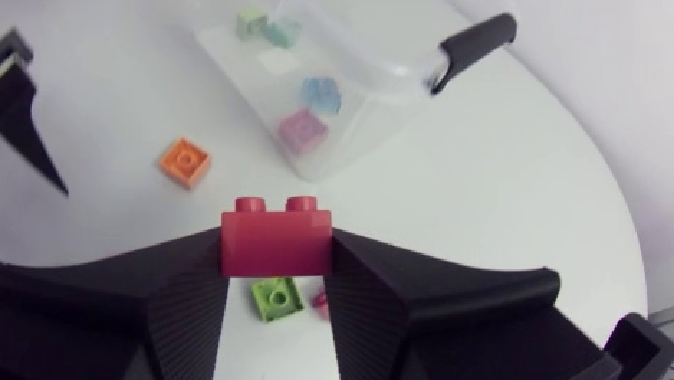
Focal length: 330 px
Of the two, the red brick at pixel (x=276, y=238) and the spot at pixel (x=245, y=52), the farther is the spot at pixel (x=245, y=52).
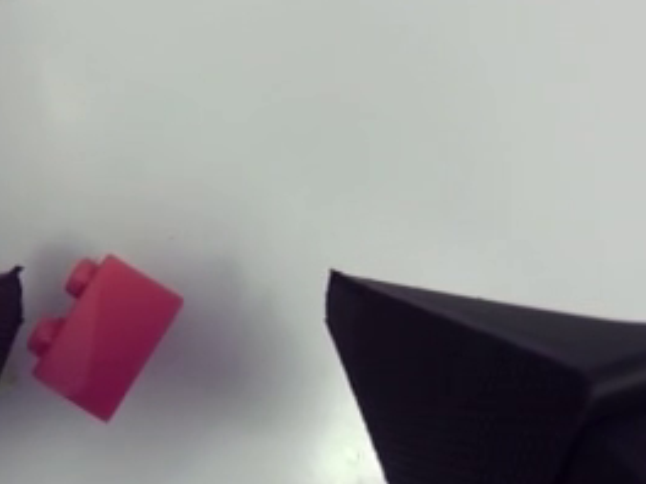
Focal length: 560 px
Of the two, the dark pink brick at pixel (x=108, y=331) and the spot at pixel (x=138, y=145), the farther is the spot at pixel (x=138, y=145).
